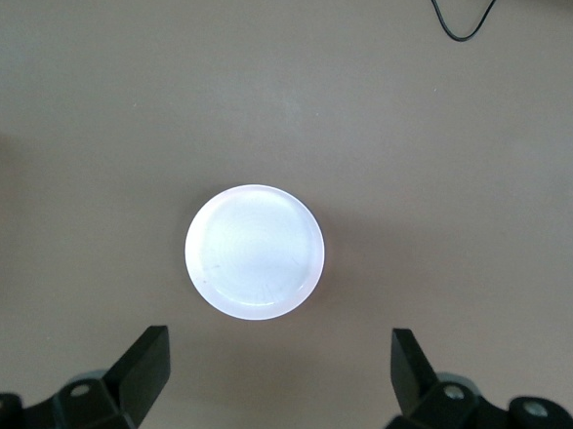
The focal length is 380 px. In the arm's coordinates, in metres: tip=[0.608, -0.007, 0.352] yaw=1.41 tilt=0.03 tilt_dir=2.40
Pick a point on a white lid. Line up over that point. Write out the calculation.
White lid: at (255, 242)
Where the gripper would land: (294, 221)
Gap right in the image ~ -0.053 m
Gap up in the image ~ -0.028 m
Image right, in the arm's axes = (cos(yaw), sin(yaw)) = (cos(1.41), sin(1.41)) = (0.160, 0.987)
Image up, in the arm's axes = (-sin(yaw), cos(yaw)) = (-0.987, 0.160)
Move = gap right * image right + gap up * image up = -0.053 * (0.160, 0.987) + (-0.028) * (-0.987, 0.160) = (0.019, -0.057) m
Target = tip + move = (0.608, -0.007) + (0.019, -0.057) = (0.627, -0.064) m
Distance to move = sqrt(0.019**2 + (-0.057)**2) = 0.060 m
Lined up before the move (within 0.02 m)? 0.060 >= 0.02, so no
